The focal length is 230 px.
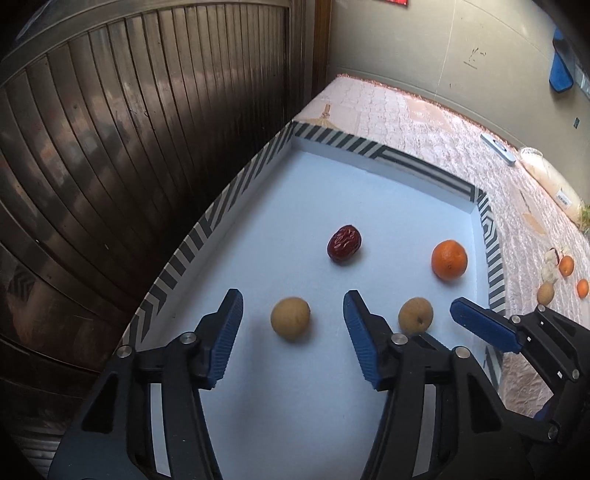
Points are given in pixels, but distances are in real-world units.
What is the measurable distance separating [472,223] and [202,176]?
0.368 metres

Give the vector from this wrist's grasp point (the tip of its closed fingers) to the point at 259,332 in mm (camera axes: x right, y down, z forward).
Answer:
(-20, 22, 3)

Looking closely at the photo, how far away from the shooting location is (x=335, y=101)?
341 millimetres

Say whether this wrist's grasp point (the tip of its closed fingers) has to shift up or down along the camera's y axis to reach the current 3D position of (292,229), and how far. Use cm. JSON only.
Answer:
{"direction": "up", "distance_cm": 4.4}

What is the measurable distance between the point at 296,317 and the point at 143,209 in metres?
0.221

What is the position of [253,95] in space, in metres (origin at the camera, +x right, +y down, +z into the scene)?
(-0.074, -0.285, 0.373)

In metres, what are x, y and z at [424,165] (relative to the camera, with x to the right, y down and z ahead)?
(0.131, -0.074, 0.187)

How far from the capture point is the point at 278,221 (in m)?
0.182

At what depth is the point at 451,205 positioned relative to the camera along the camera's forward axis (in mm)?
200

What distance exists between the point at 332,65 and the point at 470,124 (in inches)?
18.48

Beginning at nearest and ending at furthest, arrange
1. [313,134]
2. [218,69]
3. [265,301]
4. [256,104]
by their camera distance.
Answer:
[265,301], [313,134], [218,69], [256,104]

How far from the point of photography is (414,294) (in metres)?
0.148

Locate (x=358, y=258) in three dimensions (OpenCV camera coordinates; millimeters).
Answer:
(50, 13, 164)

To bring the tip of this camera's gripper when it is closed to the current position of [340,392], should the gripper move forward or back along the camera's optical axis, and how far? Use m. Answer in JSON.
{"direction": "back", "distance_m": 0.018}

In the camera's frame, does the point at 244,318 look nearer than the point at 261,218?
Yes

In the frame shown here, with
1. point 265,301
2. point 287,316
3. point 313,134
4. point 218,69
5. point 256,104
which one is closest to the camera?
point 287,316

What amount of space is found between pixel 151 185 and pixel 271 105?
35.8cm

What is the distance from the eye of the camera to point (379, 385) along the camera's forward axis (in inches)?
2.46

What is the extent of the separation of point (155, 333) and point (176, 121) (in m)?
0.242

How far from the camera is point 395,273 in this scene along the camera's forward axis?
157 mm

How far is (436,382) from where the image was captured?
60mm

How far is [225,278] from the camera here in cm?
15.3

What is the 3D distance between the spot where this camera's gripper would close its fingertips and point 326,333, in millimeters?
32

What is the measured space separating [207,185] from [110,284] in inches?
8.54

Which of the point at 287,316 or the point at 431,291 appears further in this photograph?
the point at 431,291

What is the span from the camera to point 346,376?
0.118 metres

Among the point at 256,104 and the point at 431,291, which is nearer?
the point at 431,291
